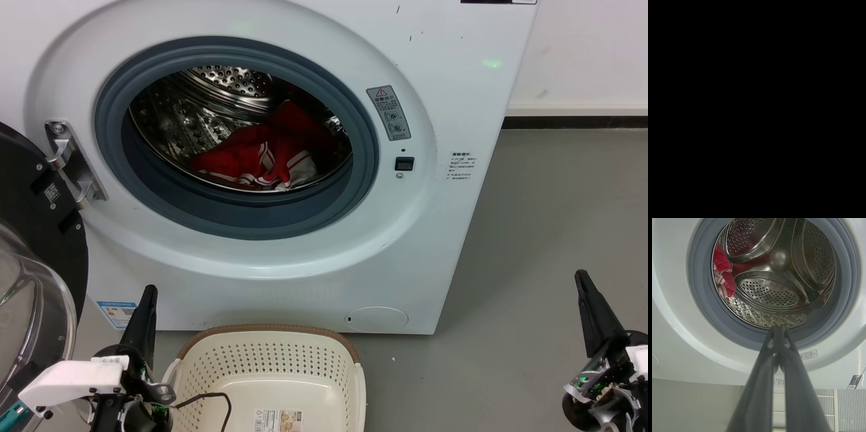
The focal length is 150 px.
[INFO] nearest pick (the spot at 690,397, the clothes at 724,277): the clothes at 724,277
[INFO] farther one between the spot at 692,266 and the spot at 707,401: the spot at 707,401
[INFO] the spot at 740,254 to the clothes at 724,277 straight line: 11.0 in
[INFO] range to the spot at 695,290: 13.3 in
[INFO] the spot at 740,254-the spot at 730,316 closer to camera: the spot at 730,316
[INFO] spatial distance the spot at 695,290 to the spot at 707,401: 35.4 in
[INFO] Euclidean the spot at 690,397–the spot at 692,266: 30.3 in
[INFO] Euclidean distance the spot at 730,316 to the spot at 783,297: 15.3 in
